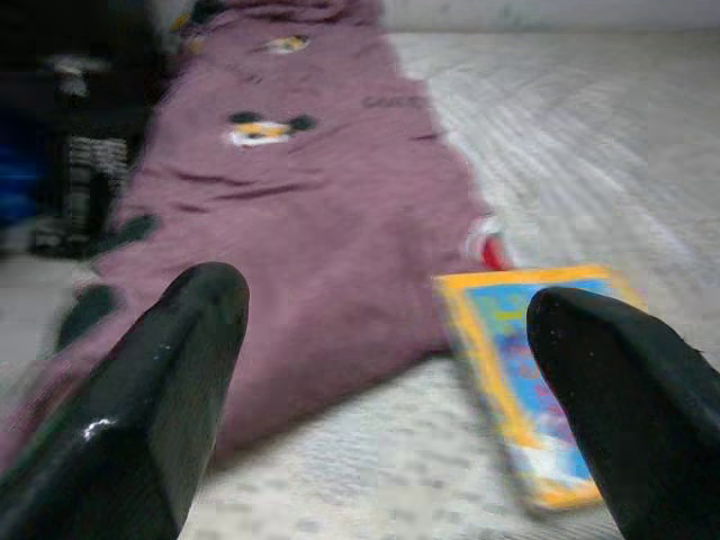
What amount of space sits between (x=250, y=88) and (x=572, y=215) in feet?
1.868

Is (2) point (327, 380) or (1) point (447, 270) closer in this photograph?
(2) point (327, 380)

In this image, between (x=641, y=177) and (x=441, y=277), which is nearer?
(x=441, y=277)

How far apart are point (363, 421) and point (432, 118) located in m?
0.543

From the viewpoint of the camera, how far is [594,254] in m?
0.454

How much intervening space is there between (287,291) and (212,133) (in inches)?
17.69

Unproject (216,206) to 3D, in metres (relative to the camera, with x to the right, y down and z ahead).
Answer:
(-0.156, -0.068, 0.491)

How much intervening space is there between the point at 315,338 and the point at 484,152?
471mm

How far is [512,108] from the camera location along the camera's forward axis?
0.792 m

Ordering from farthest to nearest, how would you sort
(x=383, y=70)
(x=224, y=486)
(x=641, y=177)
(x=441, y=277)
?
(x=383, y=70) > (x=641, y=177) > (x=441, y=277) > (x=224, y=486)

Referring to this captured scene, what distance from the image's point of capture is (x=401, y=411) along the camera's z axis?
303 mm

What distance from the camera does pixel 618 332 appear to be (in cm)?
7.2

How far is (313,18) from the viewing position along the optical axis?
1135 mm

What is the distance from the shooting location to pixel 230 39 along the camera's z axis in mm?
1013

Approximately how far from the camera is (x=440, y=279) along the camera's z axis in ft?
1.211

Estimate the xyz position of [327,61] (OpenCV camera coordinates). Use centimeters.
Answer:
(-6.6, -41.3, 90.2)

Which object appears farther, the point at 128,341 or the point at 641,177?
the point at 641,177

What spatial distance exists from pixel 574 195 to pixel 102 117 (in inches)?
35.45

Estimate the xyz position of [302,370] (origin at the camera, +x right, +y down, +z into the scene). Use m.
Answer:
(-0.035, 0.060, 0.268)

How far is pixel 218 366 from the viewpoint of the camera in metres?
0.086

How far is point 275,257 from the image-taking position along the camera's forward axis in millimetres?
347

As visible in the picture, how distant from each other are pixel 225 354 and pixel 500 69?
42.05 inches

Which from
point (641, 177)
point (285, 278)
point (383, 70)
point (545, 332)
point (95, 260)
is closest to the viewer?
point (545, 332)
